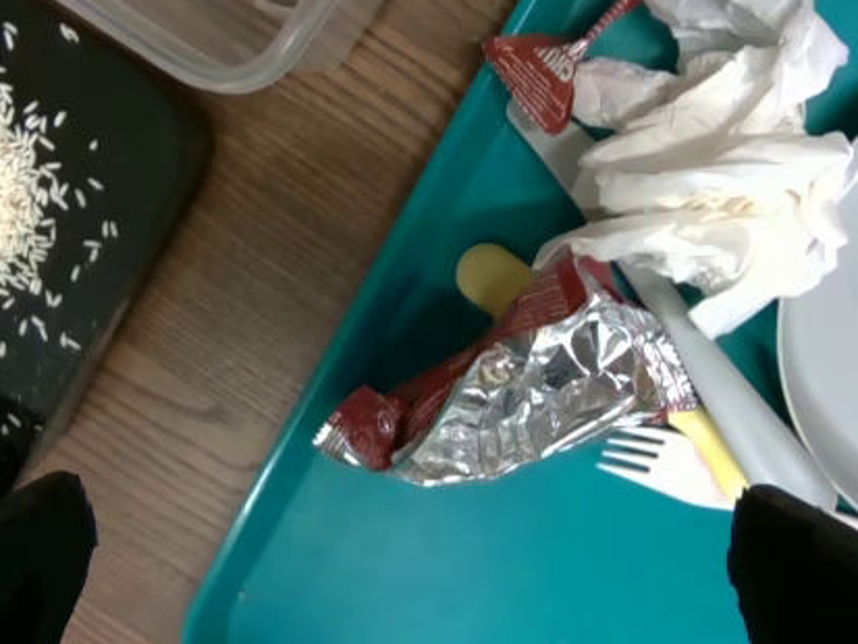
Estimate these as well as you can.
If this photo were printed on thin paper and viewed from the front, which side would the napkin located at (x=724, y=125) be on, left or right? Right
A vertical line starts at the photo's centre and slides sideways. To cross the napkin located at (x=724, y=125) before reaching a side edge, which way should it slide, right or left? Right
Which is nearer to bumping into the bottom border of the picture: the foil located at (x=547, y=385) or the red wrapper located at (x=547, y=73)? The foil
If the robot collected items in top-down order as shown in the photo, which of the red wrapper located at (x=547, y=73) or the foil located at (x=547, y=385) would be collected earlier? The red wrapper
